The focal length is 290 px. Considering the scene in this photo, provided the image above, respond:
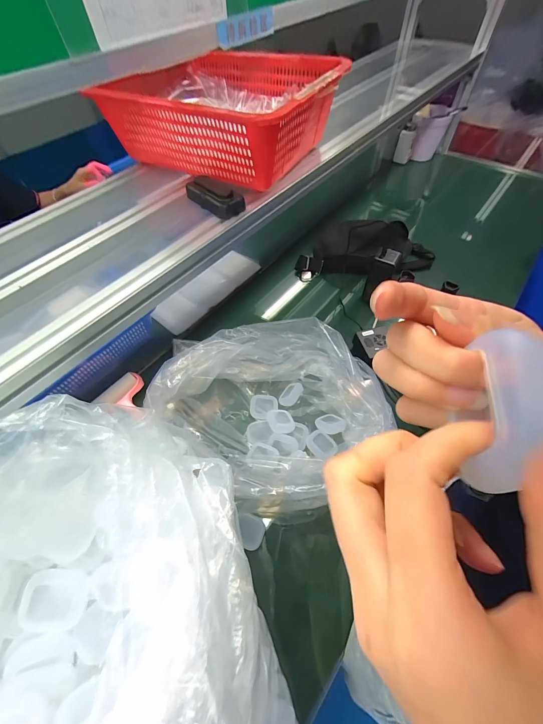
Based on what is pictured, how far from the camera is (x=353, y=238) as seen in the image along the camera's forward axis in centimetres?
84.9

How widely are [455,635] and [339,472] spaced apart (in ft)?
0.15

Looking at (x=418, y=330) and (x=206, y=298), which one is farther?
(x=206, y=298)

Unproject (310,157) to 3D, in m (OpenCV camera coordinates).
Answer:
(0.077, -0.398, 0.570)

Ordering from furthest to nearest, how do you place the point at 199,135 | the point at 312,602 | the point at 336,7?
the point at 312,602
the point at 336,7
the point at 199,135

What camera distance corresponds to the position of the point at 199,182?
47.3 centimetres

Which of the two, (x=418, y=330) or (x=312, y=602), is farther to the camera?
(x=312, y=602)

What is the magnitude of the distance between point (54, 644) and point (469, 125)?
3072mm

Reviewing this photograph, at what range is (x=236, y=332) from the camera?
1.907 feet

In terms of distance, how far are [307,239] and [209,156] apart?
551mm

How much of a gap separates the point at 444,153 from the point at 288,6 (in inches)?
41.36

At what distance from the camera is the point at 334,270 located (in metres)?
0.85

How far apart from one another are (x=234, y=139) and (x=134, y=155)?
251 millimetres

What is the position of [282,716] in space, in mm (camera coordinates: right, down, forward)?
(12, 407, 336)

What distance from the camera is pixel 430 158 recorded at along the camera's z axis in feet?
3.90

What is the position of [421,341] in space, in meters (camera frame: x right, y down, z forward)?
(0.063, -0.009, 0.122)

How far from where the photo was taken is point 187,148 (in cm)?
47.9

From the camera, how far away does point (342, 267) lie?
2.741 ft

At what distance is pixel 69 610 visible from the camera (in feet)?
0.91

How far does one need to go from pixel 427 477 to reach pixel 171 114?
0.57m

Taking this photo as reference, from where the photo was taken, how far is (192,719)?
0.596ft

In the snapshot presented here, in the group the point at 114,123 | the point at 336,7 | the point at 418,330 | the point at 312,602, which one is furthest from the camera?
the point at 312,602

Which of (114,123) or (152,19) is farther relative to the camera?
(114,123)
